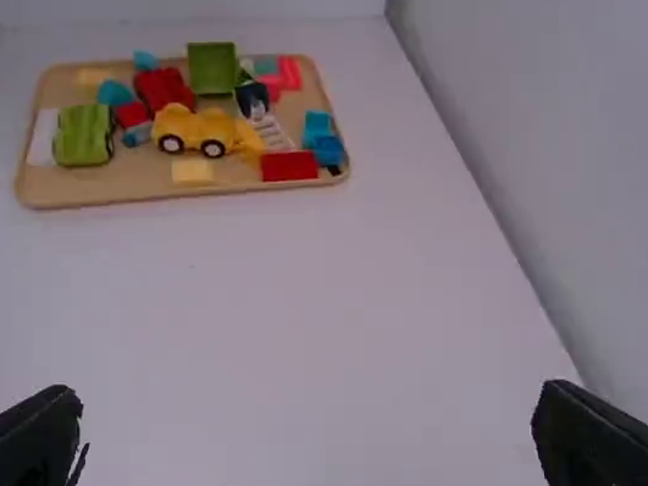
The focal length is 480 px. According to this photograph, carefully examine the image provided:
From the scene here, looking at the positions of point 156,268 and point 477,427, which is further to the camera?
point 156,268

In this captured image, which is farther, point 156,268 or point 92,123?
point 92,123

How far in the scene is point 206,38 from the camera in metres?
0.739

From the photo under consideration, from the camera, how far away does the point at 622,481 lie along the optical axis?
0.072 metres

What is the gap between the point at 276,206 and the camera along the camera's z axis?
538 mm

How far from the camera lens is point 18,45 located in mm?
678

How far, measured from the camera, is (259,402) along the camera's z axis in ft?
1.322

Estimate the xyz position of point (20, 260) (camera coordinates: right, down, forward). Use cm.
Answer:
(-30.0, 1.8, 45.9)

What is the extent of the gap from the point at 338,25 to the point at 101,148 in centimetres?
47.2

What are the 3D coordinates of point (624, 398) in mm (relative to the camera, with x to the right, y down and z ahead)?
(269, 140, 438)

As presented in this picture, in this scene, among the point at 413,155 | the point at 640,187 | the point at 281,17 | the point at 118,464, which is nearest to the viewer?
the point at 118,464

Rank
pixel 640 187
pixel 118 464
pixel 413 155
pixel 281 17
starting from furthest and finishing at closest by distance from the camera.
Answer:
pixel 281 17 → pixel 413 155 → pixel 640 187 → pixel 118 464

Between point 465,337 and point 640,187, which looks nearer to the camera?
point 640,187

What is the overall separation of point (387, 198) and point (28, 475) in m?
0.510

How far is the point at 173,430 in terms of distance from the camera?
0.381 meters

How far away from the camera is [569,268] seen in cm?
48.9

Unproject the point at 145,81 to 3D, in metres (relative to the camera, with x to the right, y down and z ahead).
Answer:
(-0.232, -0.211, 0.610)

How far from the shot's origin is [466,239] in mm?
542

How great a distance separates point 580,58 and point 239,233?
373 mm

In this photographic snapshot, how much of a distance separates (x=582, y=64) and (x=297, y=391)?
396 millimetres

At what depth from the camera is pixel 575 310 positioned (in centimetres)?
48.7

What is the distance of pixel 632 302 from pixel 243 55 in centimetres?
59.3

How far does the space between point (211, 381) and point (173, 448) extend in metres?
0.060
